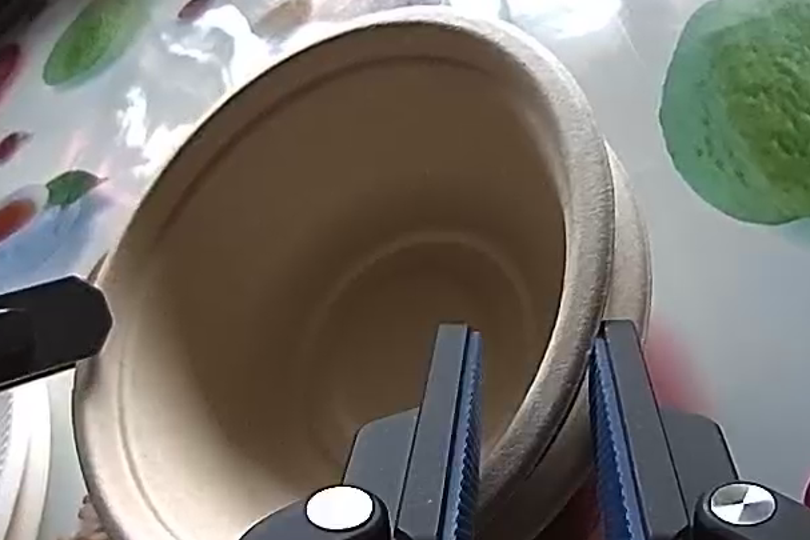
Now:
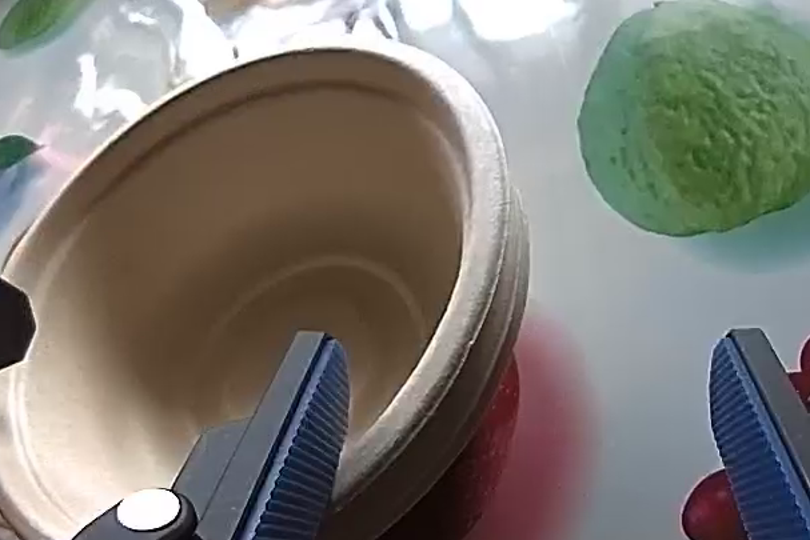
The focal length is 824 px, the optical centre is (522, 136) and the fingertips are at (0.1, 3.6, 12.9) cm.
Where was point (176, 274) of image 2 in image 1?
[269, 270]
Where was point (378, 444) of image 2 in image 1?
[526, 433]
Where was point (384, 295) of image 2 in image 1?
[489, 273]
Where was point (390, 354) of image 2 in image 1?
[500, 336]
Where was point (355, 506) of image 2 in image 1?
[511, 499]
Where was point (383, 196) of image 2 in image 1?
[477, 169]
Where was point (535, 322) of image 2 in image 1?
[655, 306]
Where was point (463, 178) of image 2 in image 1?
[557, 153]
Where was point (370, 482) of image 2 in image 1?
[525, 472]
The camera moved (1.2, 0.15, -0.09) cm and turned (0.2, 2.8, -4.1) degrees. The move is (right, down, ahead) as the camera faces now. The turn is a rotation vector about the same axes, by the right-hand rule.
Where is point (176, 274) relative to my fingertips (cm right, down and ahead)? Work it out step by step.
Match in image 1: (269, 270)
Lens distortion: too large to triangulate
Depth ≈ 19.6 cm
Right of the camera ≈ -8.9 cm
Down from the camera ≈ 3.5 cm
Offset = (right, down, depth) − fingertips = (-8.9, 3.5, 19.6) − (0.1, 3.6, 12.9) = (-9.0, -0.1, 6.7) cm
Is that point where the fingertips would close? no
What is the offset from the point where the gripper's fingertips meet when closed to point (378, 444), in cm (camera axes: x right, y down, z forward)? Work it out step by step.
Match in image 1: (526, 433)
Lens distortion: too large to triangulate
Depth ≈ 11.8 cm
Right of the camera ≈ -2.2 cm
Down from the camera ≈ 4.7 cm
Offset = (right, down, depth) − fingertips = (-2.2, 4.7, 11.8) − (0.1, 3.6, 12.9) = (-2.3, 1.1, -1.1) cm
Is that point where the fingertips would close? maybe
